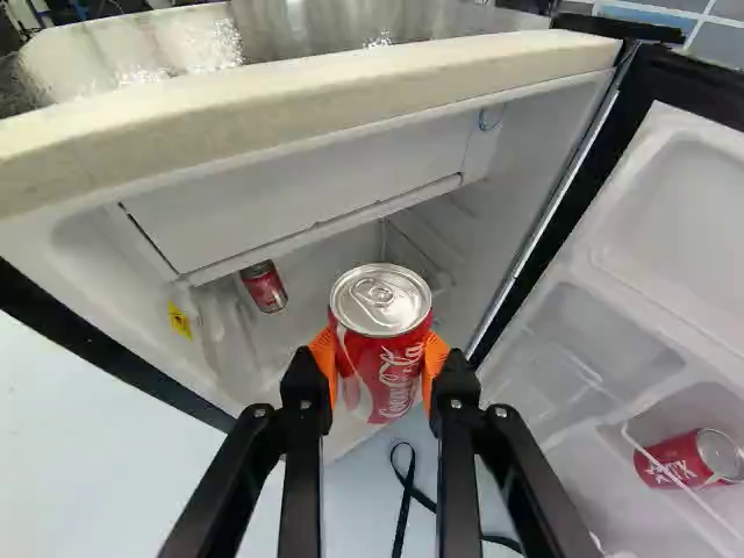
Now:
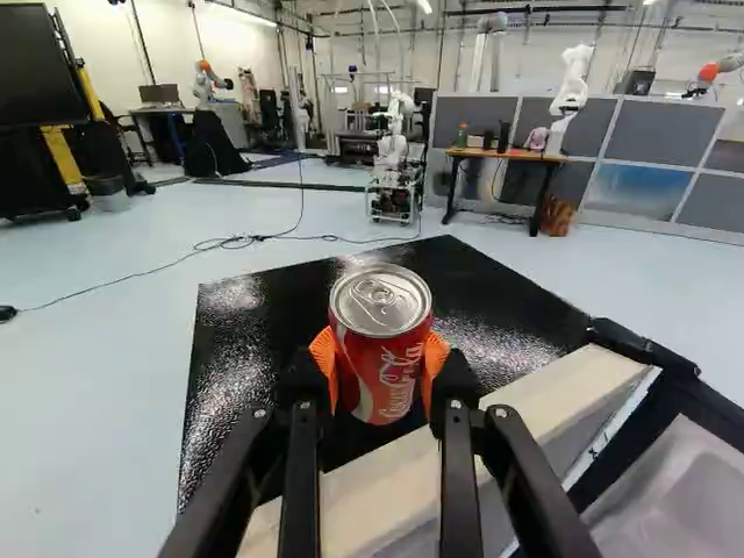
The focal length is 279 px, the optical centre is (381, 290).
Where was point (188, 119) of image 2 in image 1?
out of view
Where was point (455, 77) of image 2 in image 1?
out of view
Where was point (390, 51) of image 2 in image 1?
out of view
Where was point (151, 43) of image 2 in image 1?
out of view
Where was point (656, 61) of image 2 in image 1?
out of view
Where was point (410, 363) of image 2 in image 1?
moved
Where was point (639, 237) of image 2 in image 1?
hidden
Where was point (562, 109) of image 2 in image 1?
out of view
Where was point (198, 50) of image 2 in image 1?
out of view
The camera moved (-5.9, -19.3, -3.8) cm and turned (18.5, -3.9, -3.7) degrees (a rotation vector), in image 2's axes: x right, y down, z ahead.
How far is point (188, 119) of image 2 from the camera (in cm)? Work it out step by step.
Match in image 1: out of view, so can't triangulate
Depth ~ 540.1 cm
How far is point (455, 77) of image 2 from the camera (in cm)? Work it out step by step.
Match in image 1: out of view, so can't triangulate
Depth ~ 649.1 cm
